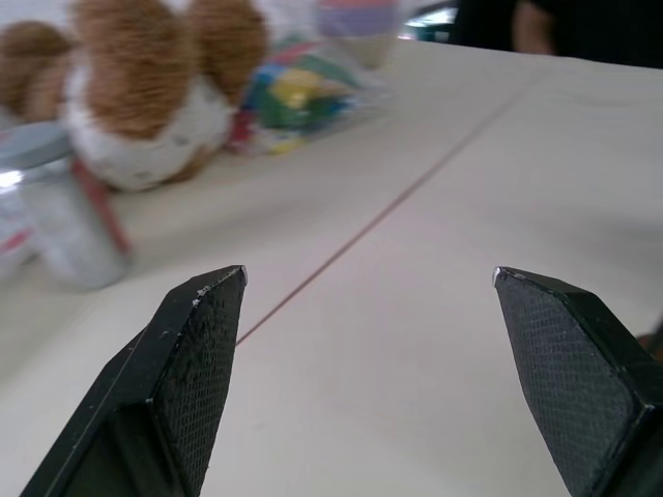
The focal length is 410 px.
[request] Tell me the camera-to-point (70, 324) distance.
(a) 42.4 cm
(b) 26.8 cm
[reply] b
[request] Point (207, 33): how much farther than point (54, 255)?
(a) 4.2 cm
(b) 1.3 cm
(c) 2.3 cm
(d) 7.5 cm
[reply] a
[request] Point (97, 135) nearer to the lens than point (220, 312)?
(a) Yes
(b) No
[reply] b
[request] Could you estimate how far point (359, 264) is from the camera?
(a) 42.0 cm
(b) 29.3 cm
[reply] b
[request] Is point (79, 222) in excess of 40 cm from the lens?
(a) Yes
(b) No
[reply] b
